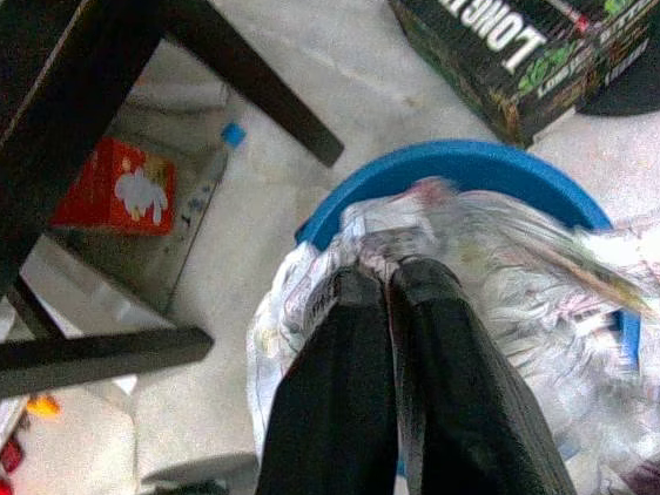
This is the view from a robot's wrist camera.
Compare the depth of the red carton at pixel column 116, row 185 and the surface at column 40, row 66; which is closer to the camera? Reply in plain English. Of the two, the red carton at pixel column 116, row 185 and the surface at column 40, row 66, the one nearest the camera is the surface at column 40, row 66.
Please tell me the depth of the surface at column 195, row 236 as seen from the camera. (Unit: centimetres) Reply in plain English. The distance between the lens and the surface at column 195, row 236 is 75.4 centimeters.
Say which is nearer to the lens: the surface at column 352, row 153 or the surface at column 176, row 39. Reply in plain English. Between the surface at column 352, row 153 and the surface at column 176, row 39, the one more in the foreground is the surface at column 176, row 39.
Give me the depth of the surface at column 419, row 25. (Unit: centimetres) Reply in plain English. The surface at column 419, row 25 is at a depth of 50.5 centimeters.
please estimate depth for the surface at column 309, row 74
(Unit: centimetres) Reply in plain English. Along the camera's viewing axis, the surface at column 309, row 74 is 67.7 centimeters out.
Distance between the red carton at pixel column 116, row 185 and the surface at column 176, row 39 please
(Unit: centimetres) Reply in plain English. The Euclidean distance from the red carton at pixel column 116, row 185 to the surface at column 176, row 39 measures 35.4 centimeters.
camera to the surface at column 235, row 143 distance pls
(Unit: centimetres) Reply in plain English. Relative to the camera, the surface at column 235, row 143 sits at a depth of 73.6 centimeters.
